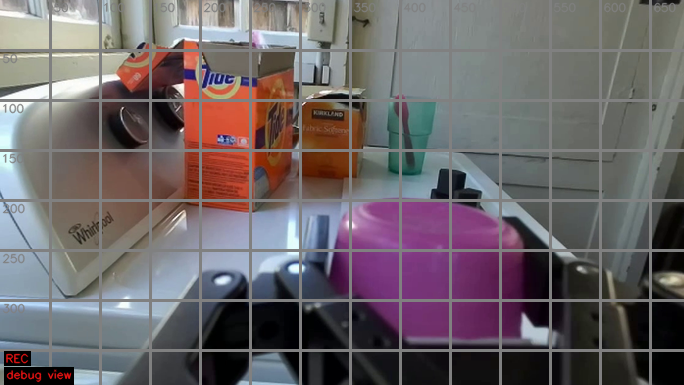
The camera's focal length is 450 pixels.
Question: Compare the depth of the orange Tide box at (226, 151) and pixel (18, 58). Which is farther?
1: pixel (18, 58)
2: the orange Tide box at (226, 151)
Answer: 1

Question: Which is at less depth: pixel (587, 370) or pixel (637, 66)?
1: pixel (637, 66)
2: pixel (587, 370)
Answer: 2

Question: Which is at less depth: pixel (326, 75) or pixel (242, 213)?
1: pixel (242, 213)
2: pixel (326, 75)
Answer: 1

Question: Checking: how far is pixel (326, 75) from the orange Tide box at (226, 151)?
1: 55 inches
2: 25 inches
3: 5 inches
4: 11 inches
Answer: 2

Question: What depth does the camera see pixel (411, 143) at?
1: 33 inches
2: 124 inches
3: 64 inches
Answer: 1

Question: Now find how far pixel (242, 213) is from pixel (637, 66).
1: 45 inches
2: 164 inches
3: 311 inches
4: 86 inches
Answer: 1

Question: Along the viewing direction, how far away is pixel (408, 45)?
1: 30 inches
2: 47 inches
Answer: 2

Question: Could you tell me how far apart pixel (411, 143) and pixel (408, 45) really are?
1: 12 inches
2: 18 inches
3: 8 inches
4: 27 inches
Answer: 2

